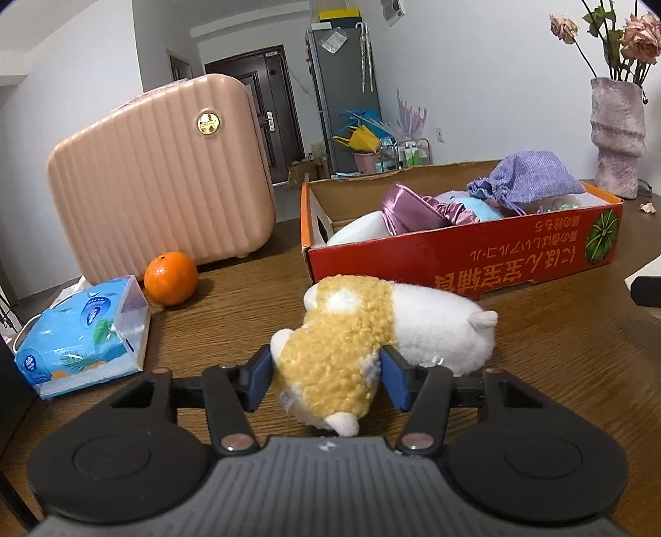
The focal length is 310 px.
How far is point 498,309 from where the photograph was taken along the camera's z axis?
22.1 cm

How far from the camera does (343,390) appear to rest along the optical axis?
0.13 metres

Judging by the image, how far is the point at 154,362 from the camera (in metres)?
0.24

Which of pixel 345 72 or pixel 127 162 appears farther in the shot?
pixel 345 72

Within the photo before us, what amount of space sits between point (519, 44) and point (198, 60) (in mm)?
4283

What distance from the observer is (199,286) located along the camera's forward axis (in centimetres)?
34.8

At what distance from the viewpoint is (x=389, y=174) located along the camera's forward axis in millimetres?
399

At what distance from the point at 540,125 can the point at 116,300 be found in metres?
1.24

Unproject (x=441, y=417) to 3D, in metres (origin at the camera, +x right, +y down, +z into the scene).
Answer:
(0.028, 0.036, 0.069)

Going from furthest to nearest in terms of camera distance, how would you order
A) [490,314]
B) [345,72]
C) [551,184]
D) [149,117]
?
[345,72] → [149,117] → [551,184] → [490,314]

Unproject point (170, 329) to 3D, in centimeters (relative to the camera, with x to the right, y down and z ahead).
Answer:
(-15.8, 5.2, 27.7)

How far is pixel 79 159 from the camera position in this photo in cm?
27.2

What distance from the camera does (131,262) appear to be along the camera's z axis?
0.35 m

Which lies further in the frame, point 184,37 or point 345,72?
point 184,37

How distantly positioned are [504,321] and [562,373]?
0.07m

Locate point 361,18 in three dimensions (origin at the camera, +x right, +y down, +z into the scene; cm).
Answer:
(30.7, -246.4, 217.3)

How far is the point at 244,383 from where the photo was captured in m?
0.10

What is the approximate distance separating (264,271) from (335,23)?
3.03 m

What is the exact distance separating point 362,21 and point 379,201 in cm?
292.6

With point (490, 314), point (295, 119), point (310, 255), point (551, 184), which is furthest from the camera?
point (295, 119)

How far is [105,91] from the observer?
5.675 ft

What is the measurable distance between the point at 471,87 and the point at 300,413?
5.077ft
